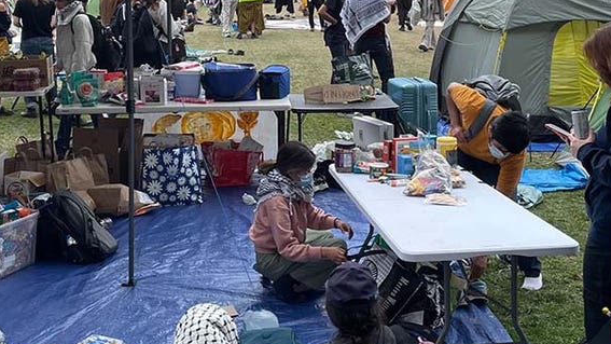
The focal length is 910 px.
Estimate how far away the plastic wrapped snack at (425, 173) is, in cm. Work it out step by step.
Edges: (404, 188), (451, 188)
Actual size ≈ 26.7 cm
Apparent size = 451 - 404 = 47 px
Depth = focal length · actual size / apparent size = 910 · 26.7 / 47 = 517.0 cm
